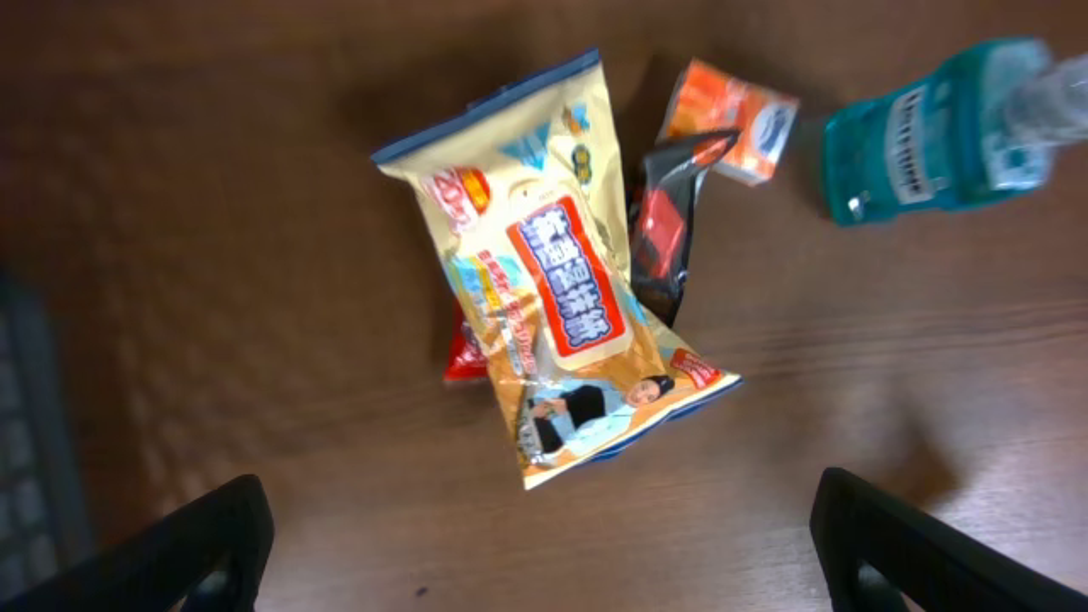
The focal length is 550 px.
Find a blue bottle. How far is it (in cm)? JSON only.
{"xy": [942, 145], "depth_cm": 26.2}
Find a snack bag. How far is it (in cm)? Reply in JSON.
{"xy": [512, 169], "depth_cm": 29.5}
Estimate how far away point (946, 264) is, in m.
0.377
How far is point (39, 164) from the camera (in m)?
0.371
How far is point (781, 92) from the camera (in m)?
0.369
